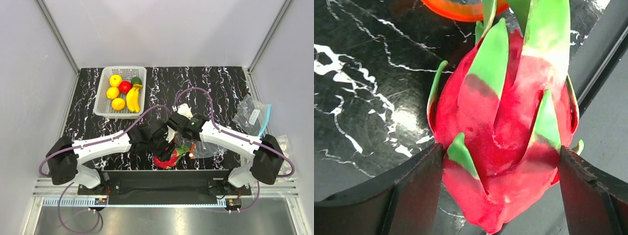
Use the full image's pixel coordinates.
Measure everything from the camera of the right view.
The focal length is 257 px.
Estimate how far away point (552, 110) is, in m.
0.134
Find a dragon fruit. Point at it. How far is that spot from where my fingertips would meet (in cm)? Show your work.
Where the fingertips would meet: at (502, 151), depth ≈ 14.9 cm
Dragon fruit: at (504, 109), depth ≈ 13.4 cm
Ahead = object depth − fingertip depth = 13.4 − 14.9 = -1.5 cm
Right of the fingertips ≈ 0.2 cm
Down from the fingertips ≈ -2.4 cm
Distance = √(ahead² + right² + down²) = √((-1.5)² + 0.2² + (-2.4)²) = 2.8 cm
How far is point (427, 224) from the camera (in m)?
0.113
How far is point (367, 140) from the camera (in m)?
0.214
